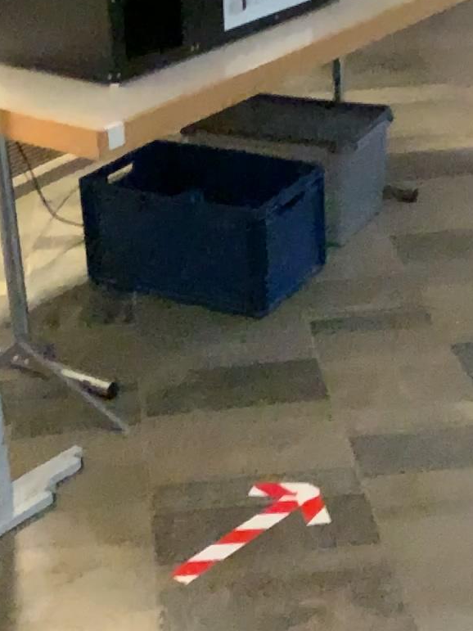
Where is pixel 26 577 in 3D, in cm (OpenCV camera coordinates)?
(-40, 50, 255)

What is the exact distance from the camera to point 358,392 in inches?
124

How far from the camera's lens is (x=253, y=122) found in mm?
3955

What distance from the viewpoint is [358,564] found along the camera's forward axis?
2.55 meters

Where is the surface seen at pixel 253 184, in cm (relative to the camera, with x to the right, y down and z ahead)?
(5, -37, 366)

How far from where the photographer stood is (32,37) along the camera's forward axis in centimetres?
305

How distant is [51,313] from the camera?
354 cm

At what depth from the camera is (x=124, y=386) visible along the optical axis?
3.21m

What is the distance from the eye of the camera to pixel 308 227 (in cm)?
360

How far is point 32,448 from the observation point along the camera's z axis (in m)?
2.96

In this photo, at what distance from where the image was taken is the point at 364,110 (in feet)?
13.0
